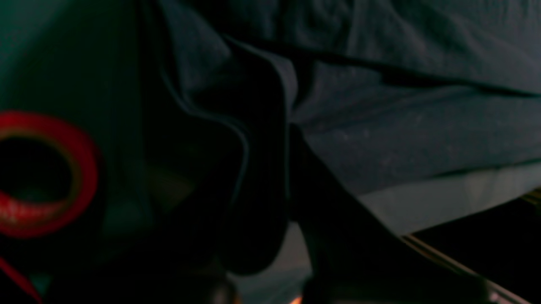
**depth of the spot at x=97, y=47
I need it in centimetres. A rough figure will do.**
9 cm.

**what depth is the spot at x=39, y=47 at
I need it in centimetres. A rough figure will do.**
8 cm.

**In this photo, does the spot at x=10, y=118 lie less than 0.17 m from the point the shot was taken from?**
Yes.

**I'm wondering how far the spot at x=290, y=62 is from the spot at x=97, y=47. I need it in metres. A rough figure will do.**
0.09 m.

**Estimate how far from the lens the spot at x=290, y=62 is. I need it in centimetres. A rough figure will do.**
13 cm.

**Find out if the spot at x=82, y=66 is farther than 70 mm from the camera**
Yes.

